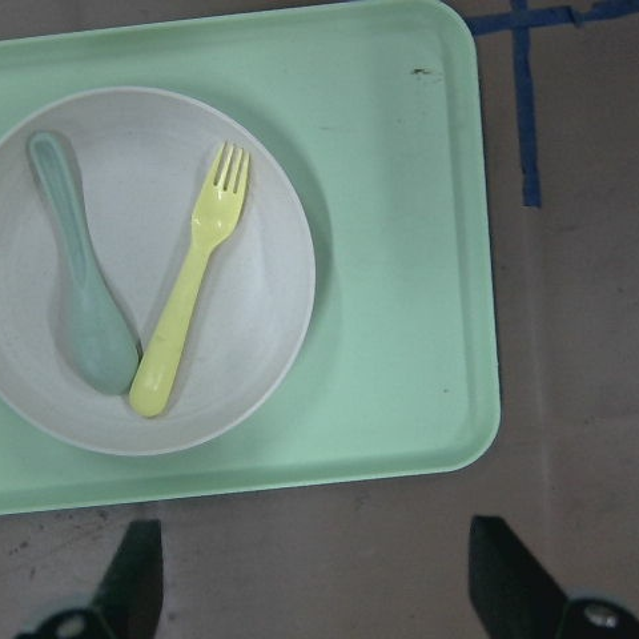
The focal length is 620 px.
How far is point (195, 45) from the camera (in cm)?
34.2
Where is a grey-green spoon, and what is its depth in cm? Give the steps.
Position in the image: (100, 342)
Edge pixels: (32, 134), (115, 393)
Size in pixels = √((115 - 32)² + (393 - 134)²) = 272 px
Real size ≈ 14.9 cm
Distance from the camera = focal length · real size / size in pixels = 620 · 14.9 / 272 = 34.0 cm
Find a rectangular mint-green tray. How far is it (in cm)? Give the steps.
Position in the image: (358, 92)
Edge pixels: (140, 27), (186, 496)
Size in pixels = √((186 - 140)² + (496 - 27)²) = 471 px
Real size ≈ 26.9 cm
Distance from the camera = focal length · real size / size in pixels = 620 · 26.9 / 471 = 35.4 cm
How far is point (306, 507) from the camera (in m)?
0.373
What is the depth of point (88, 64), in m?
0.342
